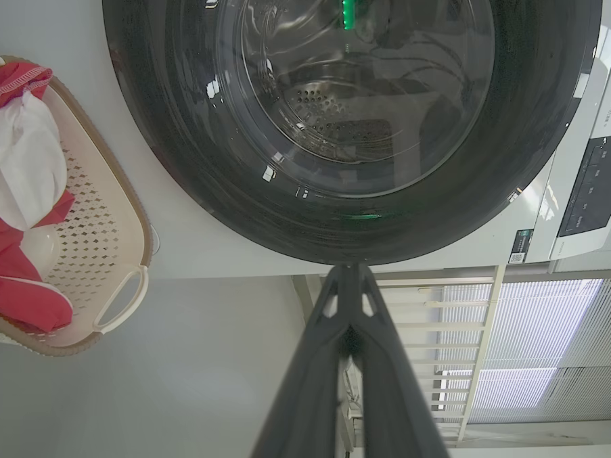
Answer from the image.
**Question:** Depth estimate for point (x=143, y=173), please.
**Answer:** 18.9 in

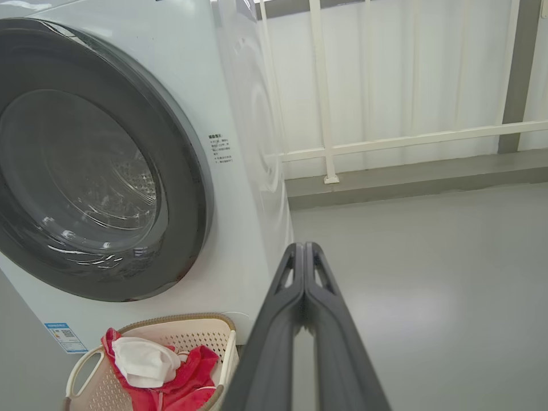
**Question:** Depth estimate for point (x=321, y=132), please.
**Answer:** 50.0 in

